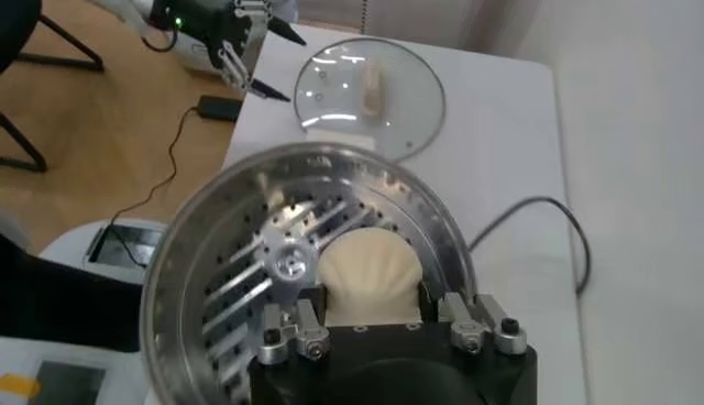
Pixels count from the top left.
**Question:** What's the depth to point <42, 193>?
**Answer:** ~1372 mm

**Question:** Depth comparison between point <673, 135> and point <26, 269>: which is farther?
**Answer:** Point <26, 269>

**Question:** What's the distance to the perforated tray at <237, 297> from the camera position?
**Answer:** ~384 mm

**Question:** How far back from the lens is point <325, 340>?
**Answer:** ~146 mm

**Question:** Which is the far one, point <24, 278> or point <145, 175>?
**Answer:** Point <145, 175>

